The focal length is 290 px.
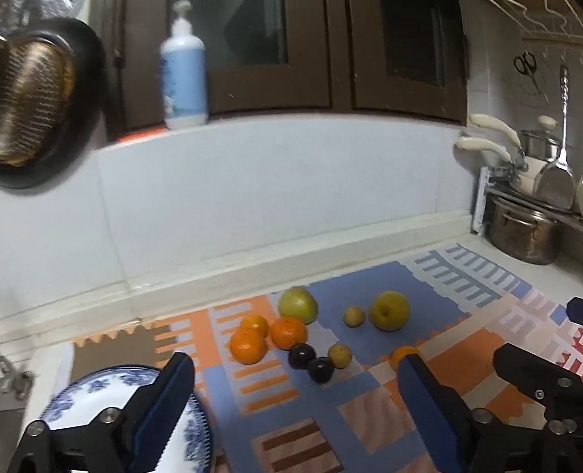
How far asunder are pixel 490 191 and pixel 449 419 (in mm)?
634

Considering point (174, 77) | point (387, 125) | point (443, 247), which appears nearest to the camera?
point (174, 77)

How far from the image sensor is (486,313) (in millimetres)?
343

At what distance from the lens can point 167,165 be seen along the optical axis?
0.343 m

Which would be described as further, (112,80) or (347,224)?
(347,224)

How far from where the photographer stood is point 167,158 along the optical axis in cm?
34.1

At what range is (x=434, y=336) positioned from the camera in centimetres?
31.3

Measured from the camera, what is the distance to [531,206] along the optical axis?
0.444 meters

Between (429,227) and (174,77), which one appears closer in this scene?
(174,77)

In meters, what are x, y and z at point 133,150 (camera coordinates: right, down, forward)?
(-0.196, -0.113, 0.319)

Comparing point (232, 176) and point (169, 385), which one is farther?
point (232, 176)

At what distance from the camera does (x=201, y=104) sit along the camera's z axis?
34.8 centimetres

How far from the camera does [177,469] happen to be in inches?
6.61

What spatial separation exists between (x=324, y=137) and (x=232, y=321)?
29.1 cm

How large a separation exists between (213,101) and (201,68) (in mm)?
73

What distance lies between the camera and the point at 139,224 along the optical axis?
35.2 centimetres

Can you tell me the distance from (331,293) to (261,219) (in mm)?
146

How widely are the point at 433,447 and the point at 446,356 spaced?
265 mm

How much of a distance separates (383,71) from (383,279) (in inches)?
15.50

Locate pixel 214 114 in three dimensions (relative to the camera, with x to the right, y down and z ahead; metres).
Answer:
(-0.115, -0.188, 0.407)

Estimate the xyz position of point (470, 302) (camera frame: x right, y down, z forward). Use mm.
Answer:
(268, 90, 371)

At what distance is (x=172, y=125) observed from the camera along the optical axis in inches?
13.64

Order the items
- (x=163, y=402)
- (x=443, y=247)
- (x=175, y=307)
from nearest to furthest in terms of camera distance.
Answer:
(x=163, y=402), (x=175, y=307), (x=443, y=247)
